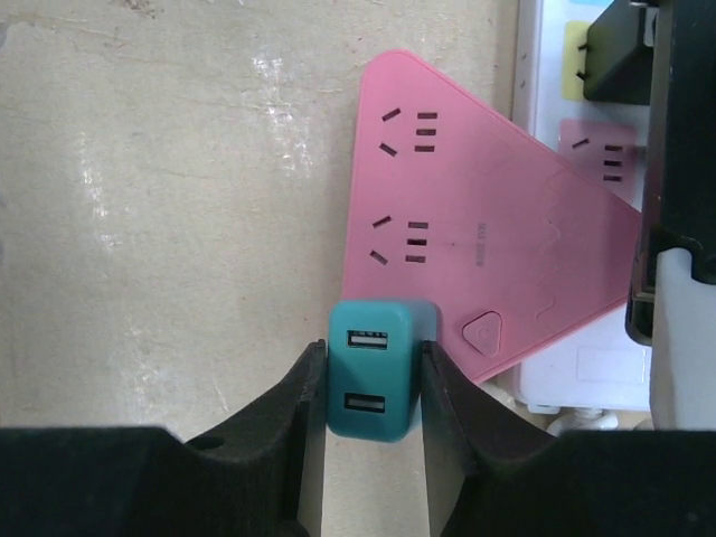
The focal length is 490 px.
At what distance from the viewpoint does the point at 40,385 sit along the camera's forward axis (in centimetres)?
20.1

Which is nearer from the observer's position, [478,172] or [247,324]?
[478,172]

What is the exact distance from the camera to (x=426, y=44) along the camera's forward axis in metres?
0.225

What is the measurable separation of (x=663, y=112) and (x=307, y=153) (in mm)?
144

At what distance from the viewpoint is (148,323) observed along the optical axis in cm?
20.7

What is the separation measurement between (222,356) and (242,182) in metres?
0.075

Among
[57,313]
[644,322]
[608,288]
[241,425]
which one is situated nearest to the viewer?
[241,425]

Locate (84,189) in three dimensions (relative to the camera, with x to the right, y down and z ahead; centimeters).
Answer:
(-11.3, -3.3, 20.6)

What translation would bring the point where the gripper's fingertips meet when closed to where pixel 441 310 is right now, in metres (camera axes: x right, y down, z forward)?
(0.022, -0.014, 0.012)

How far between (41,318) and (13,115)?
0.083 m

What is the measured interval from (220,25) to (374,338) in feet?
0.541

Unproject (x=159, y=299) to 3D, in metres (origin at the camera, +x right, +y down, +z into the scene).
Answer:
(-0.083, 0.013, 0.208)

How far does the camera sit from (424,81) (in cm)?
16.9

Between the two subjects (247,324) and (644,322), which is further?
(247,324)

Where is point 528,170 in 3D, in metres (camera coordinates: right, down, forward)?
(0.058, -0.033, 0.161)

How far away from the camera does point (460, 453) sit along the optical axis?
2.68 inches

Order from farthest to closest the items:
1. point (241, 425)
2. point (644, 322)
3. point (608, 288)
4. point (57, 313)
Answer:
point (57, 313)
point (608, 288)
point (644, 322)
point (241, 425)

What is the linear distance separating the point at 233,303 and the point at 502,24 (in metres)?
0.182

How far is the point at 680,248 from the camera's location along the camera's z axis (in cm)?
10.4

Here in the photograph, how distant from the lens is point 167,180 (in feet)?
0.688

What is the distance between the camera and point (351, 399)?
12.7 centimetres

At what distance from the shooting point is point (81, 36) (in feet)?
0.683

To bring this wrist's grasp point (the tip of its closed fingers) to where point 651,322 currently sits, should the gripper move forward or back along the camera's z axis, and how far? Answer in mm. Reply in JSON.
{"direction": "back", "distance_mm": 36}

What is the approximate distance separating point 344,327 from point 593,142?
0.129 metres

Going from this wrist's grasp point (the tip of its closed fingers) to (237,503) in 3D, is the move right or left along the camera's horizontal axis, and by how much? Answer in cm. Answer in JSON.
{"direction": "left", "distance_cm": 1.9}

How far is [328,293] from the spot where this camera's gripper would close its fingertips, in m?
0.072
